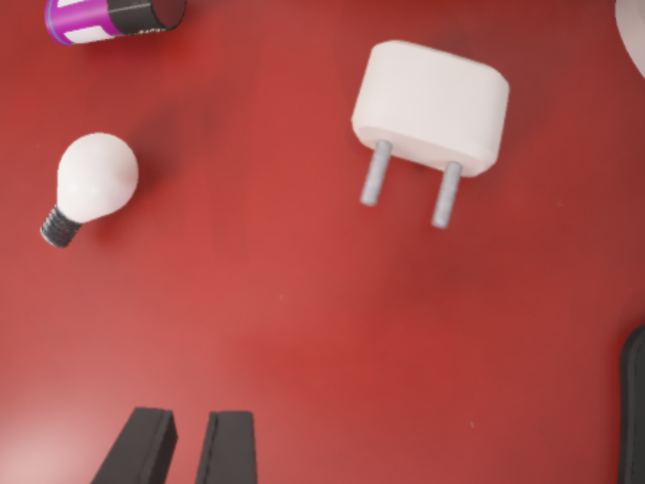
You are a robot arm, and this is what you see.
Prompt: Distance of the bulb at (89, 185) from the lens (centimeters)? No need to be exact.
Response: 10 centimeters

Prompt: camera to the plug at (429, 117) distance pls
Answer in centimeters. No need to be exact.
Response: 9 centimeters

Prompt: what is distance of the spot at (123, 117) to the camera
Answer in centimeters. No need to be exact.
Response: 13 centimeters

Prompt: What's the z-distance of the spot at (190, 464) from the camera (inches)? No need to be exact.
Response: 5 inches

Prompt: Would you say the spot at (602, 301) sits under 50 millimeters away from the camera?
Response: No

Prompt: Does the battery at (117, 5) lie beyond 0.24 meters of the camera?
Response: No

